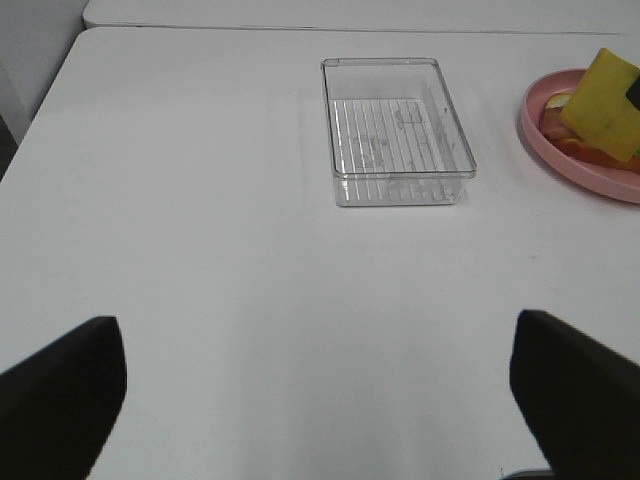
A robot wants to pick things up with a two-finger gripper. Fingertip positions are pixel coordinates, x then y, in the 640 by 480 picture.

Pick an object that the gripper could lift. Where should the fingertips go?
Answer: [[419, 118], [461, 120]]

